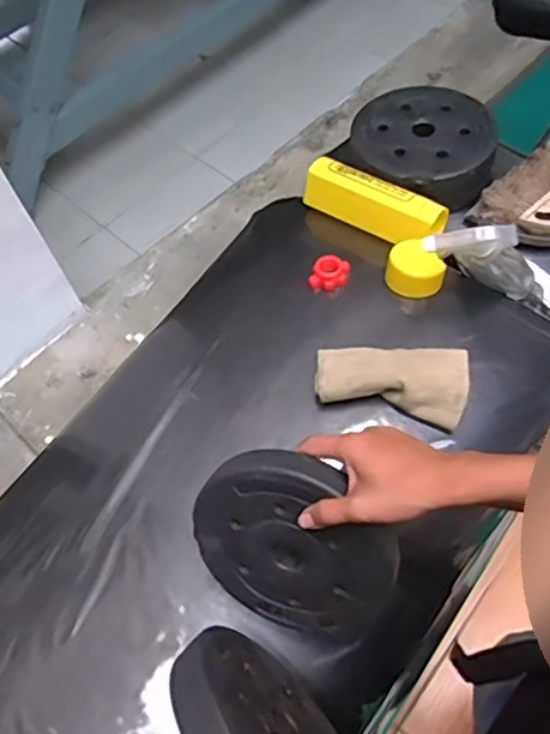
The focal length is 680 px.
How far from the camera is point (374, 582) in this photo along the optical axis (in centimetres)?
55.0

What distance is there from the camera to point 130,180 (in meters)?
2.136

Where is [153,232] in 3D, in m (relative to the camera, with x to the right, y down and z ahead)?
(-0.377, -0.424, 2.094)

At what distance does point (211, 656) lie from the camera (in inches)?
20.36

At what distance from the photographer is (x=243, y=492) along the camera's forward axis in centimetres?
55.2

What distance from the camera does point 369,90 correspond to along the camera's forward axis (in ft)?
5.867

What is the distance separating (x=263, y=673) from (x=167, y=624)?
12.8 centimetres

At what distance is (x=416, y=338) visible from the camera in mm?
773

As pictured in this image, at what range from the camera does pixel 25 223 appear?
126.3 centimetres

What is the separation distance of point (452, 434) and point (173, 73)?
1.894 metres

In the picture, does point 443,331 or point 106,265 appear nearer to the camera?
point 443,331

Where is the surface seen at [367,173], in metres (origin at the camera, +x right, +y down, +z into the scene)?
(0.116, -0.243, 0.831)

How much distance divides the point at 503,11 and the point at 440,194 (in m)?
0.619

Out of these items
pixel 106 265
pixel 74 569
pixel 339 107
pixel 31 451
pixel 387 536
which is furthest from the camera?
pixel 106 265

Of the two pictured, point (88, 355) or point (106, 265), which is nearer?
point (88, 355)

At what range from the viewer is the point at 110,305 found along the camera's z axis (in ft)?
5.137

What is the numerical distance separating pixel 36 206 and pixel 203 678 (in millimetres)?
1845

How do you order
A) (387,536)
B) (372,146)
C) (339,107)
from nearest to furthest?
1. (387,536)
2. (372,146)
3. (339,107)

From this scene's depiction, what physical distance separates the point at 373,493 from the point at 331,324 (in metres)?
0.309

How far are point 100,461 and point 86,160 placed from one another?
1658mm

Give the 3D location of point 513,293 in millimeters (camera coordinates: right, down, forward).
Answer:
(286, -89, 802)

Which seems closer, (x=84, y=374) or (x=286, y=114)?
(x=84, y=374)

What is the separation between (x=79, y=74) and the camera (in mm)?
2220
